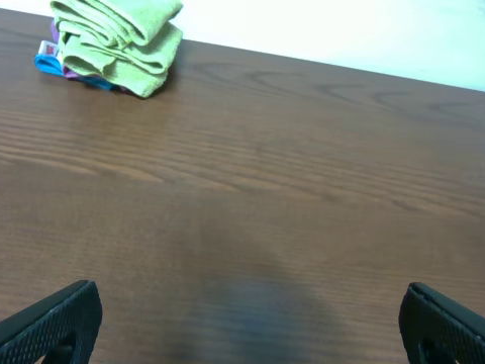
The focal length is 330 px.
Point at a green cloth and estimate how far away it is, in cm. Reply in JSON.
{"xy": [120, 38], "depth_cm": 36.2}
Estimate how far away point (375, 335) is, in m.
0.24
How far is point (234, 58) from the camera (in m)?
0.55
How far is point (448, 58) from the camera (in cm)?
61.2
